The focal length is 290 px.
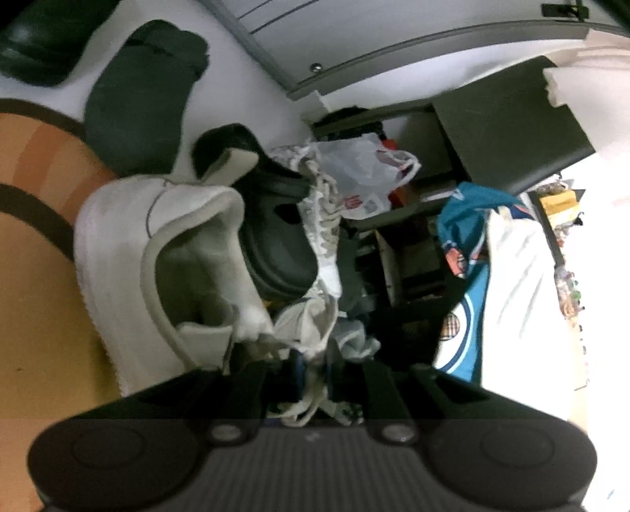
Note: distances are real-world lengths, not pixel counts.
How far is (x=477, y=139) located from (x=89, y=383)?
32.32 inches

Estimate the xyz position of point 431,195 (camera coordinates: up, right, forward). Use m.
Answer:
(0.335, 0.506, 1.111)

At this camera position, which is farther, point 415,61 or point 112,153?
point 415,61

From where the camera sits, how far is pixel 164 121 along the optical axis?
215mm

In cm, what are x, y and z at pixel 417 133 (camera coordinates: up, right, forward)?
(47.4, 35.8, 84.2)

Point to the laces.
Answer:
(326,223)

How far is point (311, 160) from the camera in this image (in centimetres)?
43.7

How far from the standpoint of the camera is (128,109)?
0.607 feet

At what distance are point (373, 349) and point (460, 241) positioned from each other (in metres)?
0.256

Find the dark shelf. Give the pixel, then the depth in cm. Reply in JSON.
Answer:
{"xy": [491, 130], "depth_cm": 54.2}

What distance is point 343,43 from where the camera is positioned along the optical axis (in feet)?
1.819

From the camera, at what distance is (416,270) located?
1.071 meters

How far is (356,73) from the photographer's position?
0.633 meters

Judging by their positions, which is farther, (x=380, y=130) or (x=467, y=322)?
(x=380, y=130)

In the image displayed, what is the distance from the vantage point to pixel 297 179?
0.335 m

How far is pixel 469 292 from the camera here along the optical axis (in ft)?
1.363

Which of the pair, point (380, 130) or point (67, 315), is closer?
point (67, 315)

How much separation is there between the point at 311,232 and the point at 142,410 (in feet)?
1.293

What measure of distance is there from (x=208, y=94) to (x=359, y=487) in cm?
50.3
